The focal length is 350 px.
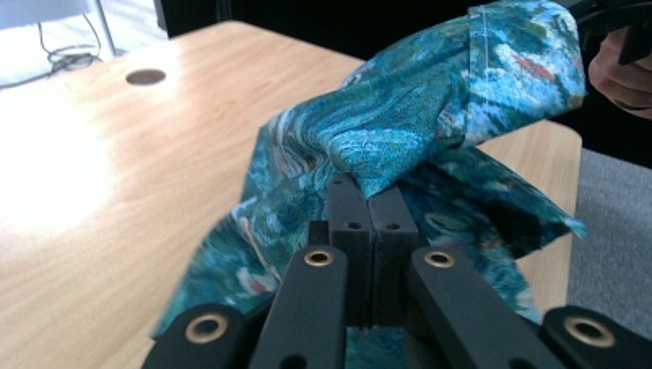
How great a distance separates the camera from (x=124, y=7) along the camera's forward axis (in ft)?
8.16

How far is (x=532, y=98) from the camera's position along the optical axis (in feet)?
0.44

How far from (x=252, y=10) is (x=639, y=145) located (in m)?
1.48

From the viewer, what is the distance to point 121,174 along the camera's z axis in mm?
320

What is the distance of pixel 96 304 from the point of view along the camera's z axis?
228mm

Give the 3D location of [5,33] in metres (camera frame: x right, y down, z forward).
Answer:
(-1.839, -0.870, 2.019)

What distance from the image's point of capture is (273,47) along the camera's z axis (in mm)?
570

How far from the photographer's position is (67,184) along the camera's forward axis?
30.6 cm

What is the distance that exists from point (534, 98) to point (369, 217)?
93mm

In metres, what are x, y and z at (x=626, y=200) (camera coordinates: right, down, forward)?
(1.135, 0.061, 1.314)

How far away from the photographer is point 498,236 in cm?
15.1

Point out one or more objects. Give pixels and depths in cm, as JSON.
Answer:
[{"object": "cloth", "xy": [407, 124], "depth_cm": 12.3}]

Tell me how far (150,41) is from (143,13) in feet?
1.69

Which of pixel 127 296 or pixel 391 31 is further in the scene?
pixel 391 31

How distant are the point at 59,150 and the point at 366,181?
1.173 ft

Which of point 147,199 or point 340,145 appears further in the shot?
point 147,199

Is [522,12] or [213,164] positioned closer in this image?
[522,12]

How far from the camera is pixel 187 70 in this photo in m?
0.49
